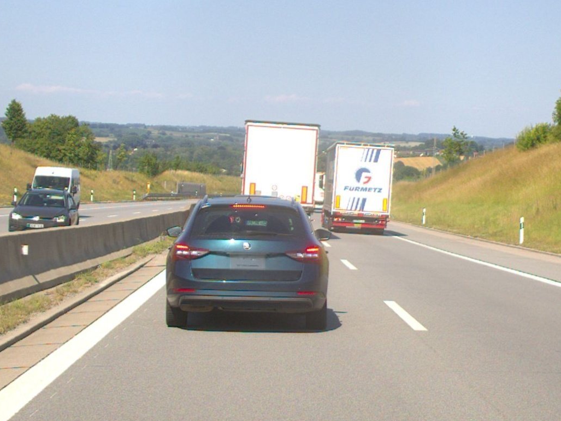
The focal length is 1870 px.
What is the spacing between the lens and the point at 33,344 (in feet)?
61.6

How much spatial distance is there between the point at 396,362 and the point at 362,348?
1473mm

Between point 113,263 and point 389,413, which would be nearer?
point 389,413

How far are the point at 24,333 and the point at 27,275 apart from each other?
18.1 ft

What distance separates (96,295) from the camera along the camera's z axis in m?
26.6

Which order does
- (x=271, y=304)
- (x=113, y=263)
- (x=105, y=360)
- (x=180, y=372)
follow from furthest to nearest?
(x=113, y=263)
(x=271, y=304)
(x=105, y=360)
(x=180, y=372)

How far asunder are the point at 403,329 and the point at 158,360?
5.12 meters

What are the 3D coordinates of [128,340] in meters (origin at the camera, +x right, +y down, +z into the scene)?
(-1.56, 1.32, 19.16)

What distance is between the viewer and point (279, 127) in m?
64.0

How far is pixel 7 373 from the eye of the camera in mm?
15883

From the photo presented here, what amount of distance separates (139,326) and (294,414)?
27.4ft

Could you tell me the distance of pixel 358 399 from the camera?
14.0 m

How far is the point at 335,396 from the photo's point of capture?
46.5 feet

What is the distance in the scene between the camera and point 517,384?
15314mm

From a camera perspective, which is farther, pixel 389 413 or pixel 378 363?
pixel 378 363

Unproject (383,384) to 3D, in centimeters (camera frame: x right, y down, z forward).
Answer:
(83, 139, 1507)

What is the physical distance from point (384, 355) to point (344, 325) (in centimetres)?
384

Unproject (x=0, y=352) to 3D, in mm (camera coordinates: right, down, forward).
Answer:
(-2607, 1316, 17420)

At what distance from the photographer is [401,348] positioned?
18.7 metres

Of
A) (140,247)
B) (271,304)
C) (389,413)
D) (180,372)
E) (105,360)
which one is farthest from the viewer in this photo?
(140,247)

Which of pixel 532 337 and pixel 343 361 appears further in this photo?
pixel 532 337

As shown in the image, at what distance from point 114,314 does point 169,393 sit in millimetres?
8953

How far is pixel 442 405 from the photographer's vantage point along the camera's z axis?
536 inches
